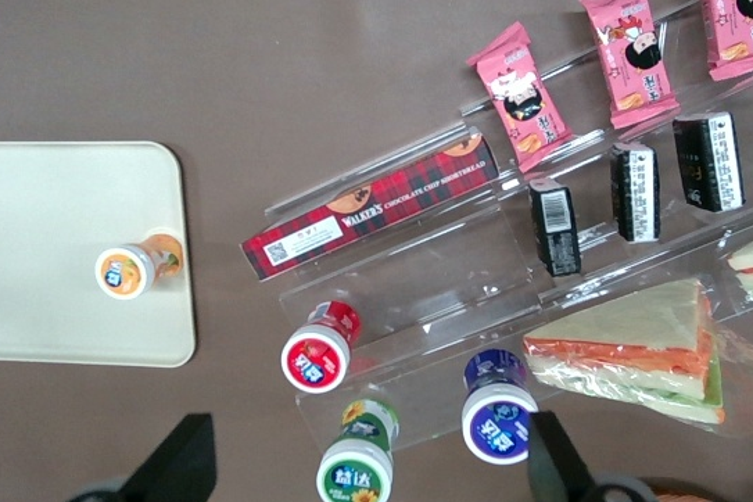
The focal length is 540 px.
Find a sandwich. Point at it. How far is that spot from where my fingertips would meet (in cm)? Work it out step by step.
Where the fingertips would meet: at (376, 417), depth ≈ 15.5 cm
Sandwich: at (642, 347), depth ≈ 34.8 cm
Ahead = object depth − fingertip depth = 34.8 − 15.5 = 19.3 cm
Right of the fingertips ≈ 16.2 cm
Down from the fingertips ≈ 2.1 cm
Distance = √(ahead² + right² + down²) = √(19.3² + 16.2² + 2.1²) = 25.3 cm
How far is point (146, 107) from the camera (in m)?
0.582
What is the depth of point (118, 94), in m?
0.583
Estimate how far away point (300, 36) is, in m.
0.551
